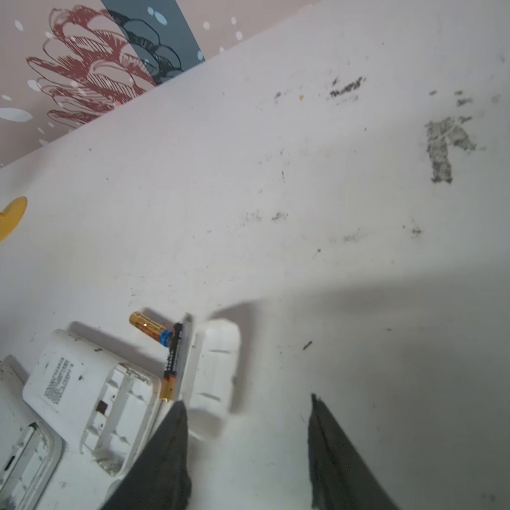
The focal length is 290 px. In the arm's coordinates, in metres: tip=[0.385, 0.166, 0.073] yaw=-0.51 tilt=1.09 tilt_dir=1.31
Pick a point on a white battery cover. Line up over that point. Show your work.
White battery cover: at (212, 370)
Where the gripper would land: (298, 424)
Gap right in the picture ≈ -0.051 m
Gap up in the picture ≈ 0.028 m
Picture right, in the arm's axes = (cos(yaw), sin(yaw)) = (cos(-0.51), sin(-0.51)) = (0.873, -0.488)
Picture up, in the arm's axes = (-sin(yaw), cos(yaw)) = (0.488, 0.873)
Move = gap right × picture right + gap up × picture up = -0.051 × (0.873, -0.488) + 0.028 × (0.488, 0.873) = (-0.031, 0.049) m
New position = tip + move = (0.385, 0.166) + (-0.031, 0.049) = (0.354, 0.215) m
Length of the move = √((-0.031)² + 0.049²) = 0.058 m
Already lined up (within 0.02 m)? 0.058 ≥ 0.02, so no
